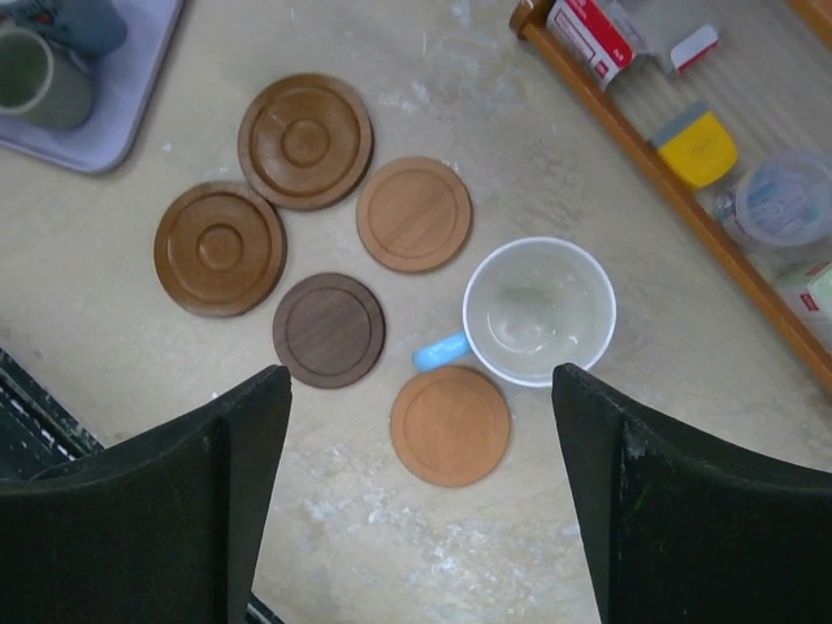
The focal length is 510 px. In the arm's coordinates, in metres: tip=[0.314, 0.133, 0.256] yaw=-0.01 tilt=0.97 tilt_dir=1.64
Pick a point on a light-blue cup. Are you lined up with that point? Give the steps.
Light-blue cup: pixel (538, 302)
Spot straight below the gripper: (450, 363)
Error right in the image ≈ 0.061 m
Error up in the image ≈ 0.044 m
Image right, in the arm's axes = (cos(yaw), sin(yaw)) = (cos(-0.01), sin(-0.01)) = (1.000, -0.010)
Image up, in the arm's axes = (-sin(yaw), cos(yaw)) = (0.010, 1.000)
Move = error right × image right + error up × image up = 0.061 × (1.000, -0.010) + 0.044 × (0.010, 1.000) = (0.061, 0.043) m
New position = tip + move = (0.314, 0.133) + (0.061, 0.043) = (0.375, 0.176) m
Distance to move = √(0.061² + 0.043²) = 0.075 m
Lined up (within 0.02 m)? 0.075 ≥ 0.02, so no
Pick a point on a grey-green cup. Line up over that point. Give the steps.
Grey-green cup: pixel (44, 90)
Spot straight below the gripper: (450, 363)
Error right in the image ≈ -0.304 m
Error up in the image ≈ 0.203 m
Image right, in the arm's axes = (cos(yaw), sin(yaw)) = (cos(-0.01), sin(-0.01)) = (1.000, -0.010)
Image up, in the arm's axes = (-sin(yaw), cos(yaw)) = (0.010, 1.000)
Move = error right × image right + error up × image up = -0.304 × (1.000, -0.010) + 0.203 × (0.010, 1.000) = (-0.302, 0.206) m
New position = tip + move = (0.314, 0.133) + (-0.302, 0.206) = (0.012, 0.339) m
Distance to move = √((-0.302)² + 0.206²) = 0.366 m
Lined up before the move (within 0.02 m)? 0.366 ≥ 0.02, so no
